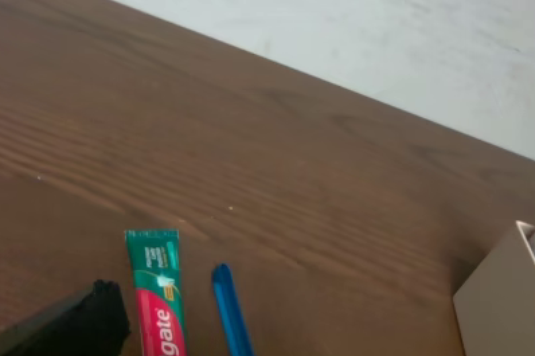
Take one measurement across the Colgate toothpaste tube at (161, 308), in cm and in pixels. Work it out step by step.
Physical size ≈ 2.4 cm
Opposite edges: (138, 310), (182, 307)
Size in the image = √((182 - 138)² + (310 - 307)²) = 44 px
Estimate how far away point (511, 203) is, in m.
0.535
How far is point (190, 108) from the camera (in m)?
0.445
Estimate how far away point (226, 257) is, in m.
0.311
